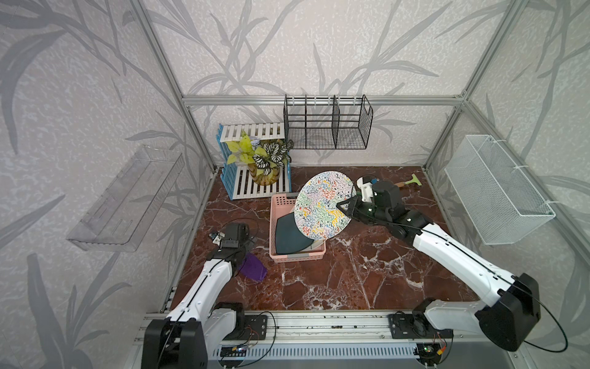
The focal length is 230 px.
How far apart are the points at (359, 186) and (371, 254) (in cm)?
34.9
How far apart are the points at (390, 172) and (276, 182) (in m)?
0.604
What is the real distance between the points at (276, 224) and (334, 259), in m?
0.289
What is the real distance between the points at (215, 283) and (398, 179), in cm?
98.0
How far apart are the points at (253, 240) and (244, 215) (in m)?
0.243
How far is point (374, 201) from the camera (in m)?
0.609
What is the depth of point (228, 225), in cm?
67.4
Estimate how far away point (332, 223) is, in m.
0.749
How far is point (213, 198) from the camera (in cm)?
109.8
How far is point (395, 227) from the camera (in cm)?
55.7
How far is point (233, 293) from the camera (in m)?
0.822
